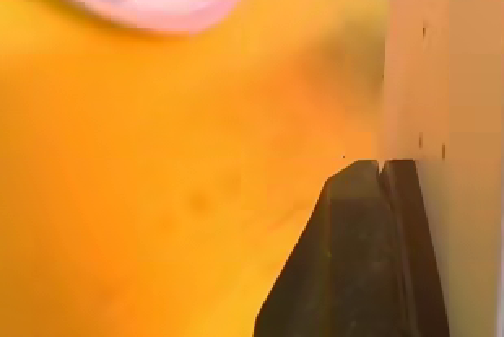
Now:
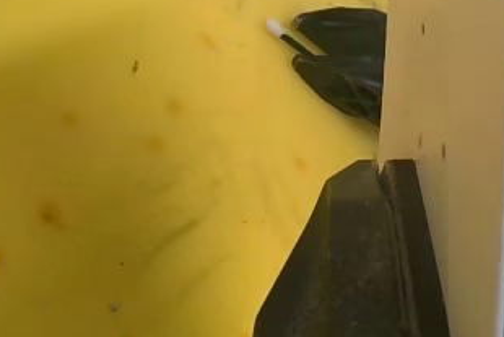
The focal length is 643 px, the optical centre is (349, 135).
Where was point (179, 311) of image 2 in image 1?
hidden
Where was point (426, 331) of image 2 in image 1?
on the gripper
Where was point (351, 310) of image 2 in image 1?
on the gripper
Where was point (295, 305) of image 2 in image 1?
on the gripper
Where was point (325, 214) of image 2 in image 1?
on the gripper
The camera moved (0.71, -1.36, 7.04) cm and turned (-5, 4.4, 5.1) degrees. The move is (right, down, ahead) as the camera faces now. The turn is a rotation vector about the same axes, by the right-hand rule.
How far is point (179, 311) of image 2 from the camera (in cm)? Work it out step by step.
Match in image 1: hidden, so can't triangulate
Estimated depth ≈ 14.3 cm
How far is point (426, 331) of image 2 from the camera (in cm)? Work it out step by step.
Match in image 1: it moves with the camera, so can't triangulate
Estimated depth ≈ 6.1 cm
